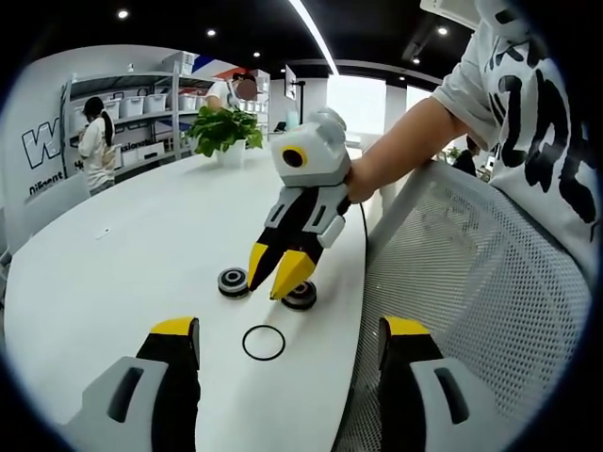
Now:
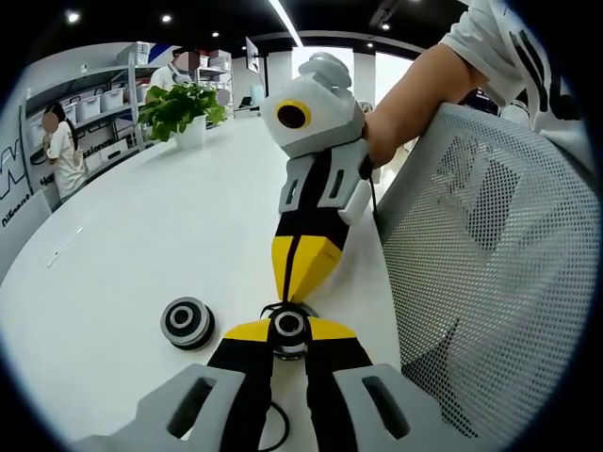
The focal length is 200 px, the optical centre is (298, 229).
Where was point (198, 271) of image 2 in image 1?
[241, 256]
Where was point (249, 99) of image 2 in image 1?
[284, 124]
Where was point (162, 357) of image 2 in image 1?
[210, 300]
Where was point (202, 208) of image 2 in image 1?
[244, 218]
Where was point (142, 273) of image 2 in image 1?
[198, 253]
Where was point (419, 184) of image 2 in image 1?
[399, 217]
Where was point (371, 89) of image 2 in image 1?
hidden
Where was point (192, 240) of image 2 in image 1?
[237, 238]
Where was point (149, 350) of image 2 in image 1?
[200, 296]
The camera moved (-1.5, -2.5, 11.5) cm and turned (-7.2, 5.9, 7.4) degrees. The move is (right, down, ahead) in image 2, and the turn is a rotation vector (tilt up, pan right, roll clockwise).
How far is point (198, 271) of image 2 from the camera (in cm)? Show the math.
In image 1: (241, 256)
Lens distortion: too large to triangulate
Depth by eye ≈ 18.1 cm
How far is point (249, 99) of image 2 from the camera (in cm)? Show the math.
In image 1: (284, 124)
Lens distortion: too large to triangulate
Depth by eye ≈ 173.7 cm
